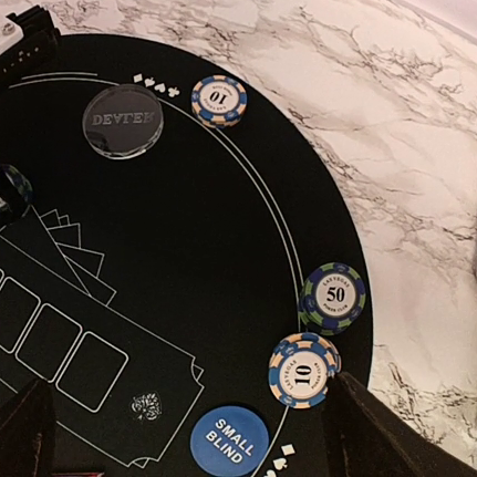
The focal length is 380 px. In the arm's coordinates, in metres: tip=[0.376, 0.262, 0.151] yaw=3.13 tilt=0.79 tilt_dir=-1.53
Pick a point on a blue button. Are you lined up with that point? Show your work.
Blue button: pixel (231, 437)
Going straight down, the gripper lands at: (200, 366)
Error right in the picture ≈ 0.020 m
Error up in the picture ≈ -0.047 m
Picture right, in the arm's axes = (cos(yaw), sin(yaw)) = (cos(3.13), sin(3.13)) = (-1.000, 0.012)
Picture up, in the arm's axes = (-sin(yaw), cos(yaw)) = (-0.012, -1.000)
Move = error right × picture right + error up × picture up = 0.020 × (-1.000, 0.012) + (-0.047) × (-0.012, -1.000) = (-0.019, 0.047) m
New position = tip + move = (0.376, 0.262) + (-0.019, 0.047) = (0.357, 0.309) m
Length of the move = √((-0.019)² + 0.047²) = 0.051 m
Lined up (within 0.02 m)? 0.051 ≥ 0.02, so no
